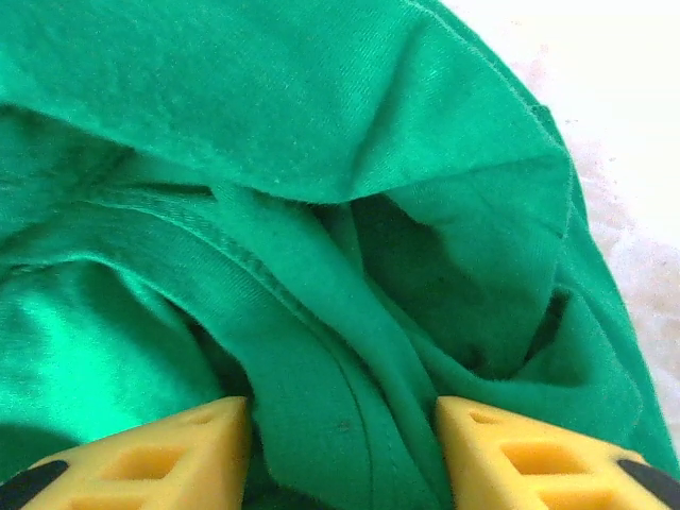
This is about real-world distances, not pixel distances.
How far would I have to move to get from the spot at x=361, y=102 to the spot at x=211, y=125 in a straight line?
Around 0.028 meters.
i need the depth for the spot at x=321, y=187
Looks like 0.079 meters.
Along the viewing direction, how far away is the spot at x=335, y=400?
Looks like 0.078 meters.
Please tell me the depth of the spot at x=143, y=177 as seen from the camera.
0.085 meters.
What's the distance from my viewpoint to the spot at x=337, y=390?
Estimated at 0.079 meters.
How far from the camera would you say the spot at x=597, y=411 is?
Estimated at 0.085 meters.
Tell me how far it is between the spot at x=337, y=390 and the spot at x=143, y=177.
About 0.058 meters.
